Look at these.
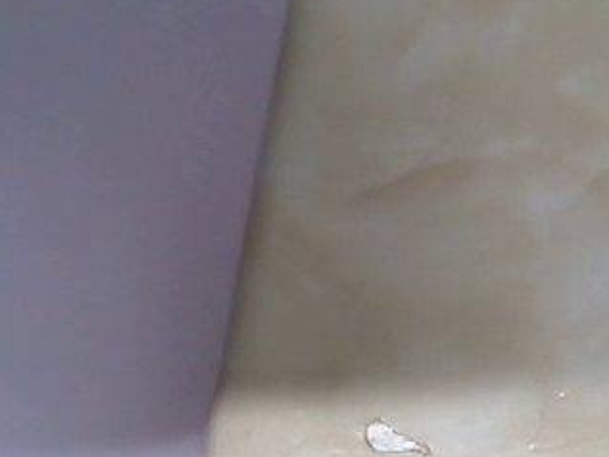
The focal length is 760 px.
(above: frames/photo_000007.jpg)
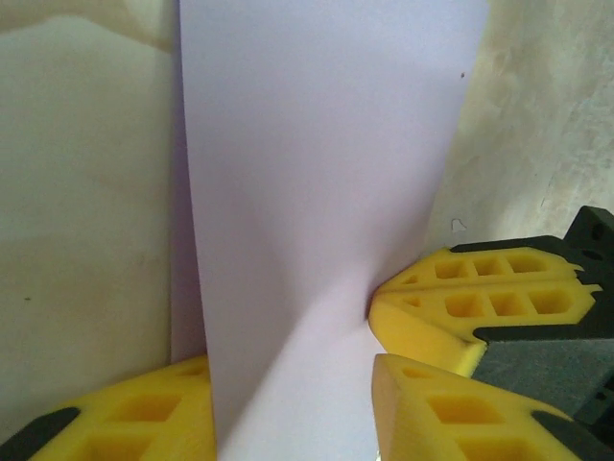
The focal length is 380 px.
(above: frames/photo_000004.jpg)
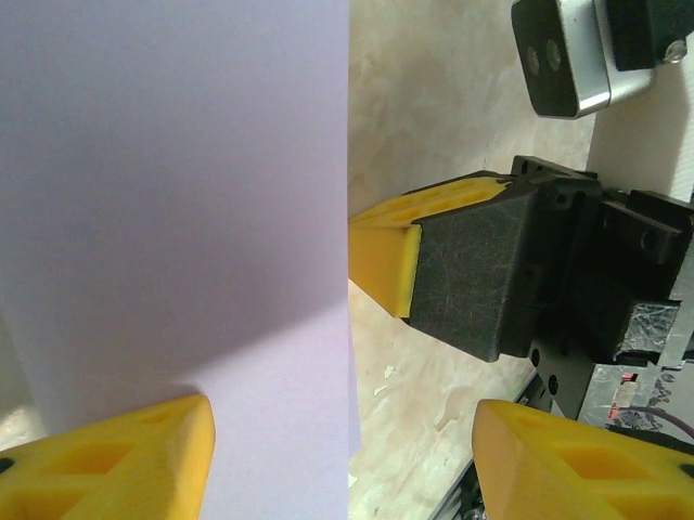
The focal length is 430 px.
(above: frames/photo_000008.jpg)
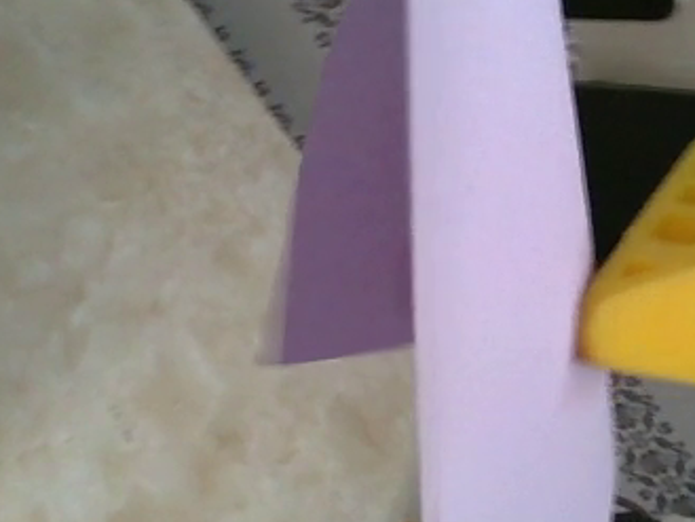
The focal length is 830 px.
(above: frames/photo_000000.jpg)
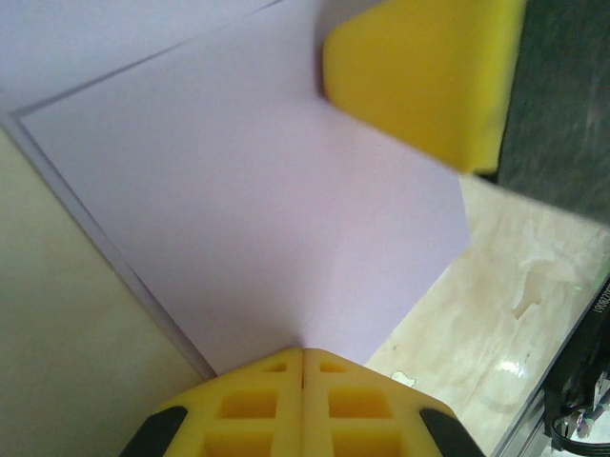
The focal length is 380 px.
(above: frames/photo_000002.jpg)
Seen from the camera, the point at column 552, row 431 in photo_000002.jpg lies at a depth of 24.8 centimeters.
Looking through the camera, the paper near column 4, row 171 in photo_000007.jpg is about 13.0 centimeters away.
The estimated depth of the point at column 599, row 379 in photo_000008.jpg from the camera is 12.0 centimeters.
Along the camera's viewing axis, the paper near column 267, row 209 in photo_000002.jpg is 8.1 centimeters out.
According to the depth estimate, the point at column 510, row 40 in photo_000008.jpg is 24.3 centimeters from the camera.
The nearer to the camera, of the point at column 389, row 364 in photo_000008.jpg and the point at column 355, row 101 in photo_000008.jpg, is the point at column 355, row 101 in photo_000008.jpg.
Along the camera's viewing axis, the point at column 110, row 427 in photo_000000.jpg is 41.6 centimeters out.
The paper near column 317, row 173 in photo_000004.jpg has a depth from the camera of 9.8 centimeters.
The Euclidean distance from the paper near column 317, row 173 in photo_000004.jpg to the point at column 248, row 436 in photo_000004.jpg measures 7.6 centimeters.
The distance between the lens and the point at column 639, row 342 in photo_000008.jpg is 11.3 centimeters.
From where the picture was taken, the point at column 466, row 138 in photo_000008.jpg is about 22.7 centimeters away.
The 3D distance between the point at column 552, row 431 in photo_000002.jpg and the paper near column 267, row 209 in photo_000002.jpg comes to 28.0 centimeters.
